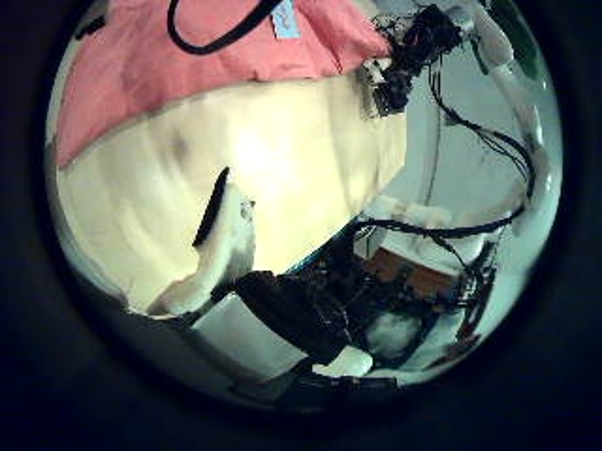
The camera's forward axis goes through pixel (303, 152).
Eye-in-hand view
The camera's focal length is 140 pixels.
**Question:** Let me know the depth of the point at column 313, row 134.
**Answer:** 249mm.

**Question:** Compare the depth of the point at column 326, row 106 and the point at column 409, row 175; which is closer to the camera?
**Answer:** The point at column 326, row 106.

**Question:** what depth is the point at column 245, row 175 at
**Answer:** 185mm.

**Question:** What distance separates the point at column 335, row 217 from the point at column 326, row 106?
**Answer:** 259mm.

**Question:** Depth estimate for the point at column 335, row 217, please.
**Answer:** 328mm.

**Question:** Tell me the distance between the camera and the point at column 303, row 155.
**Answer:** 242mm.

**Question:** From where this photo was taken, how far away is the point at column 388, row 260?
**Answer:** 1109mm.

